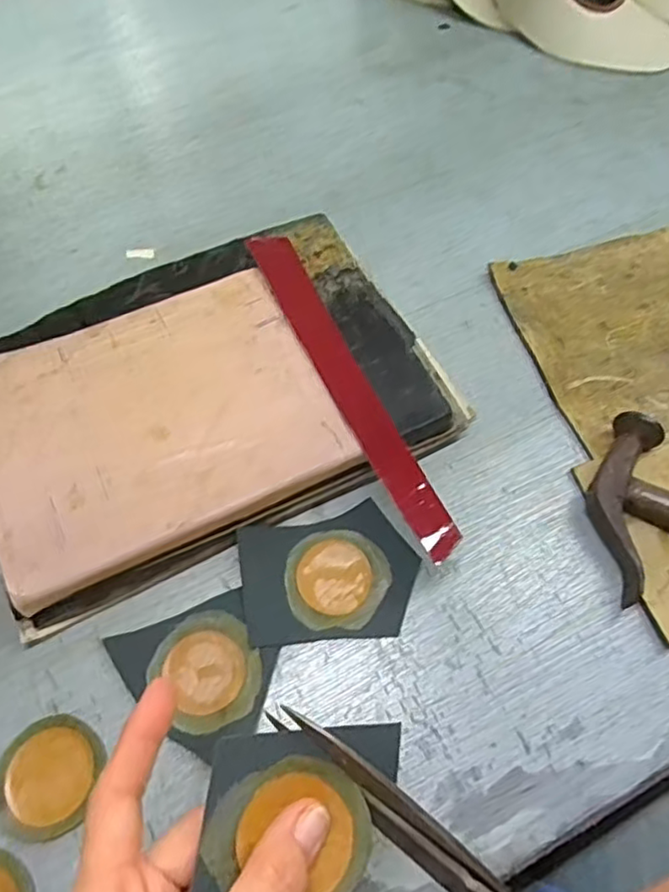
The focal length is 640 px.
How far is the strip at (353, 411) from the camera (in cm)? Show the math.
Edges: (262, 238), (449, 557)
Physical size ≈ 24.1 cm
Apparent size = √((449 − 262)² + (557 − 238)²) = 370 px
Depth = focal length × physical size ÷ apparent size = 640 × 24.1 ÷ 370 = 41.7 cm
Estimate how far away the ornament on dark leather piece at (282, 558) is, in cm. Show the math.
Edges: (239, 565), (421, 565)
Physical size ≈ 11.2 cm
Apparent size = 421 − 239 = 182 px
Depth = focal length × physical size ÷ apparent size = 640 × 11.2 ÷ 182 = 39.4 cm
